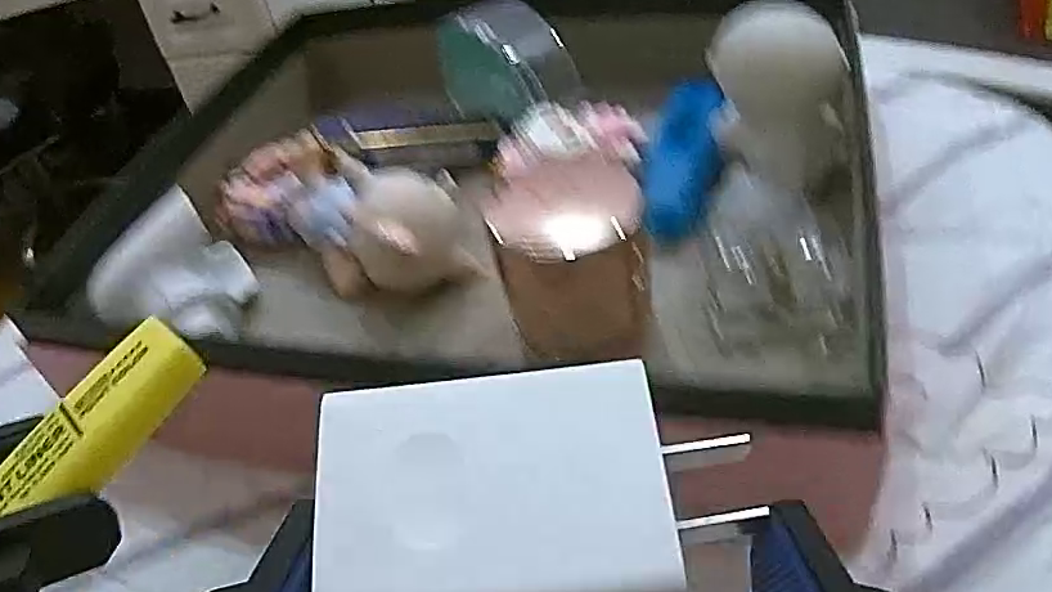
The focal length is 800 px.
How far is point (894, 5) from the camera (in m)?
1.066
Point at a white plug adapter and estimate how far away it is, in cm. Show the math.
Position in the image: (497, 510)
Opposite edges: (314, 537), (672, 498)
Size in the image = √((672 − 314)² + (537 − 498)²) = 360 px
Real size ≈ 4.7 cm
Depth = focal length × real size / size in the image = 800 × 4.7 / 360 = 10.4 cm
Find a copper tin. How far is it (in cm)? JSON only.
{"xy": [570, 272], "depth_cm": 21.3}
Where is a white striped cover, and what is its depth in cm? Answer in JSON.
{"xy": [1050, 465], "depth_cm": 18.7}
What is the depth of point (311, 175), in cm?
29.5
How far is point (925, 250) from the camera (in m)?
0.257
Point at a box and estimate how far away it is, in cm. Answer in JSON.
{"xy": [758, 393], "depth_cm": 16.1}
